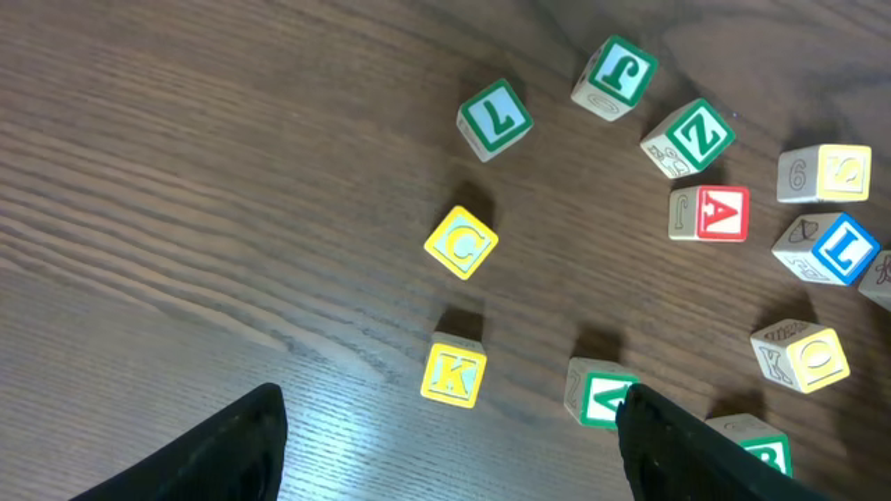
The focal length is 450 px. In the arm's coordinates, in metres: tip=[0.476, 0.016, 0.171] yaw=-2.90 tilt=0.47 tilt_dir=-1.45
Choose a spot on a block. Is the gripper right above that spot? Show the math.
Block: pixel (720, 213)
Spot straight below the gripper: (429, 309)
Offset right in the image ≈ 0.159 m
Offset up in the image ≈ 0.057 m
Image right, in the arm's axes = (cos(yaw), sin(yaw)) = (cos(-2.90), sin(-2.90)) = (-0.971, -0.239)
Image up, in the arm's axes = (-sin(yaw), cos(yaw)) = (0.239, -0.971)
Move = offset right × image right + offset up × image up = 0.159 × (-0.971, -0.239) + 0.057 × (0.239, -0.971) = (-0.141, -0.093) m
New position = tip + move = (0.476, 0.016) + (-0.141, -0.093) = (0.335, -0.077) m
Distance to move = √((-0.141)² + (-0.093)²) = 0.169 m
Lined up (within 0.02 m)? 0.169 ≥ 0.02, so no
